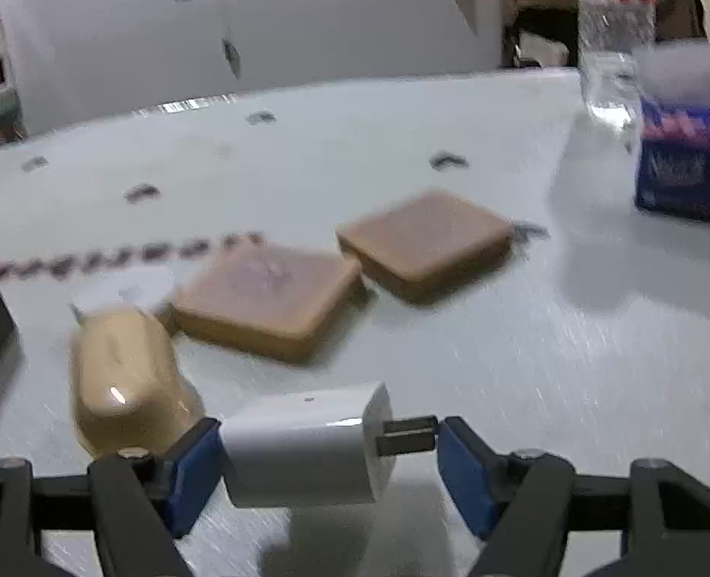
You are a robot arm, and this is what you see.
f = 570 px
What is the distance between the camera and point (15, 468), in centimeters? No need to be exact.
It's 8 cm away.
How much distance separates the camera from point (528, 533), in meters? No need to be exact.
0.07 m from the camera.
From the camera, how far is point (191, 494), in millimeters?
Close to 100 mm.
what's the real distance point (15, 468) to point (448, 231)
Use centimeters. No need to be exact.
Best guess: 24 cm.
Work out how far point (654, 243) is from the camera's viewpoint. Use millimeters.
Somewhere near 291 mm.
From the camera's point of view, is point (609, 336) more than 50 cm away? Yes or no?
no
